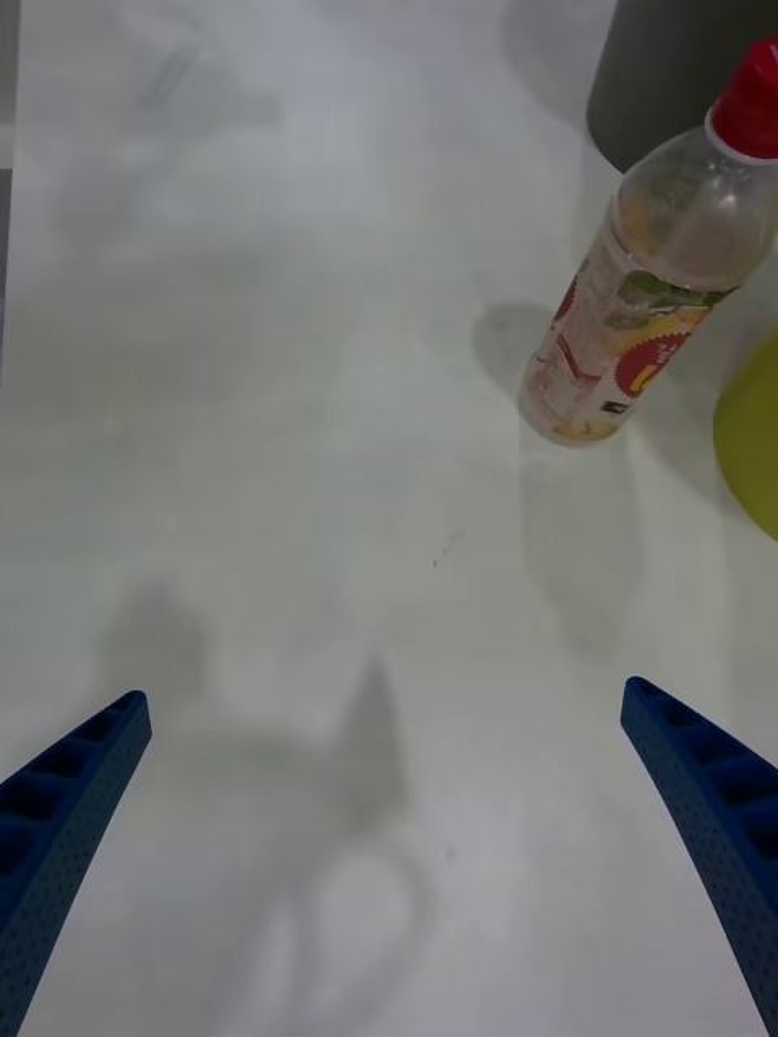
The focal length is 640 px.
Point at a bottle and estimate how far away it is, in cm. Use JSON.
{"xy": [641, 310], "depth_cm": 27.5}
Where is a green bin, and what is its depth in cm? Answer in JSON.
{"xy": [754, 439], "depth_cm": 36.2}
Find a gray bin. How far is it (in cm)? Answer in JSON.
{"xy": [683, 73], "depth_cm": 39.9}
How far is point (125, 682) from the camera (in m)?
0.308
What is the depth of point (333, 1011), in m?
0.271
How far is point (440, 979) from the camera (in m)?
0.280
